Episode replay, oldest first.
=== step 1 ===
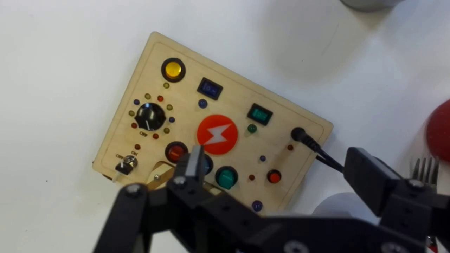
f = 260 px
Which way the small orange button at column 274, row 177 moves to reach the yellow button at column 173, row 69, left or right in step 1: left.
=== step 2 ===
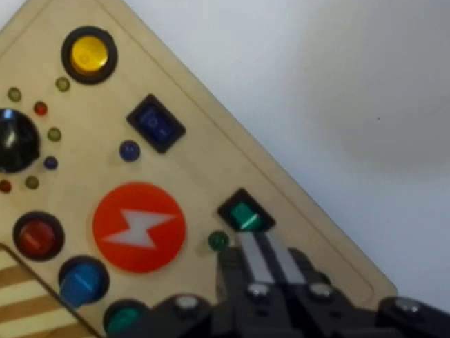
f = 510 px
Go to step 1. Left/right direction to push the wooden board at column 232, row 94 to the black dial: left.
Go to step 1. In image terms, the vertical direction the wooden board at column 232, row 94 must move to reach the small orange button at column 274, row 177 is down.
